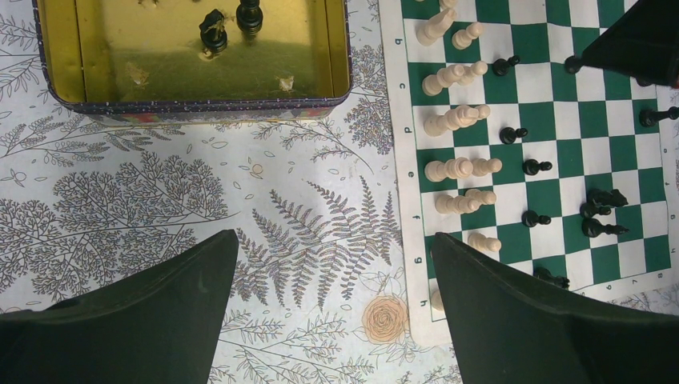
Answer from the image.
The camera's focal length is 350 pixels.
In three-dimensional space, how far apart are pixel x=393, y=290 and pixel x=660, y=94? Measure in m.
0.367
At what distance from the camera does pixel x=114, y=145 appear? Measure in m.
0.231
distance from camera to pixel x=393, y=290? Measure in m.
0.286
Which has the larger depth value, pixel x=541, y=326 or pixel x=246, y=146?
pixel x=246, y=146
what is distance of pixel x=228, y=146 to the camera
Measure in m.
0.251
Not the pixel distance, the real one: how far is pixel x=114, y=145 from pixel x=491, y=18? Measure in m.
0.327
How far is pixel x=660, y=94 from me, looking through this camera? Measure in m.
0.370
